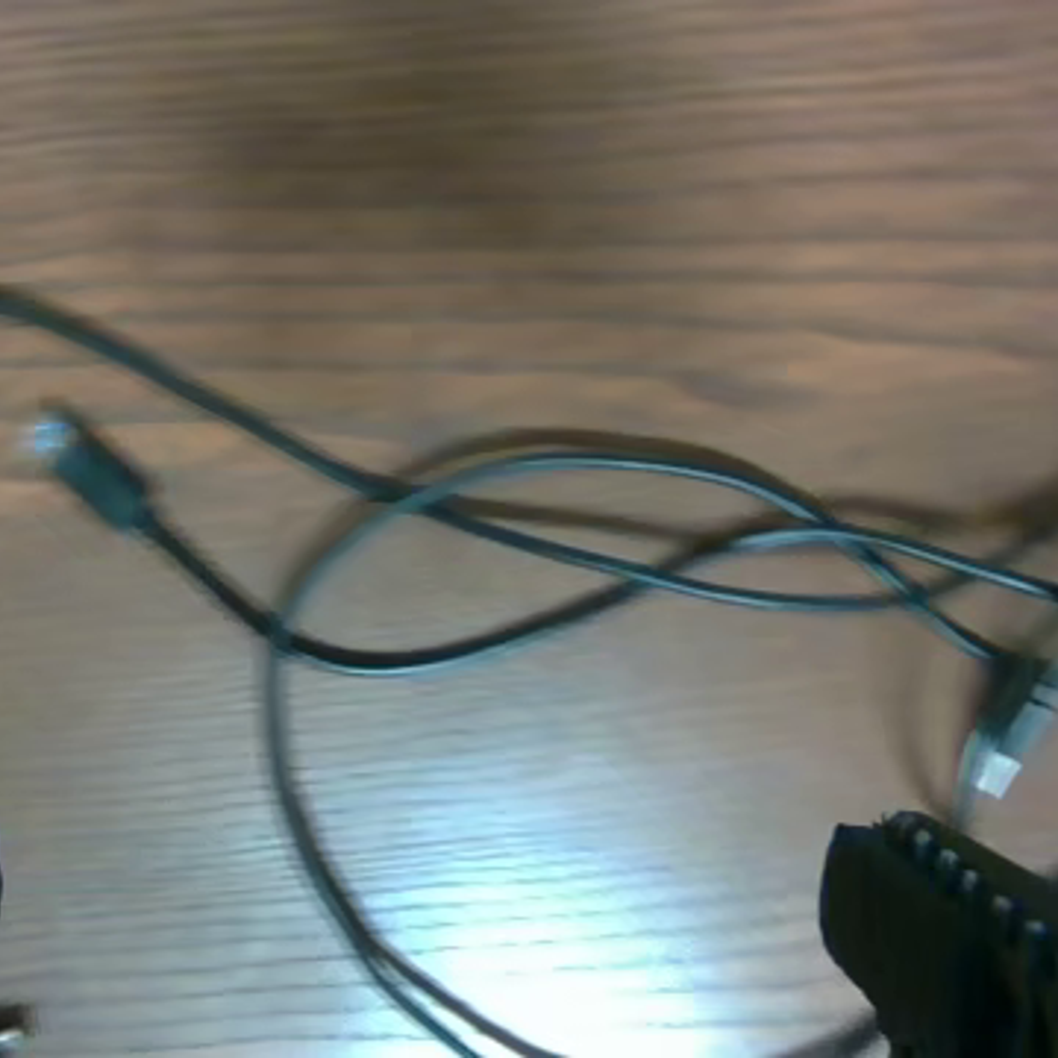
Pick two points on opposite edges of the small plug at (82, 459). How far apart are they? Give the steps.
Actual span ≈ 4.2 cm
Endpoints: (41, 418), (144, 522)
Span in the image = sqrt((144 - 41)^2 + (522 - 418)^2) = 146 px
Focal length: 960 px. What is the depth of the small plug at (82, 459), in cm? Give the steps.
Distance from the camera = focal length * actual span / span in the image = 960 * 4.2 / 146 = 27.6 cm
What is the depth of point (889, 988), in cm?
8.4
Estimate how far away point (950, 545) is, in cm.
27.1
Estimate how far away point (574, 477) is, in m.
0.270
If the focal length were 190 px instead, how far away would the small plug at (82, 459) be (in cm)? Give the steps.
Distance from the camera = focal length * actual span / span in the image = 190 * 4.2 / 146 = 5.5 cm
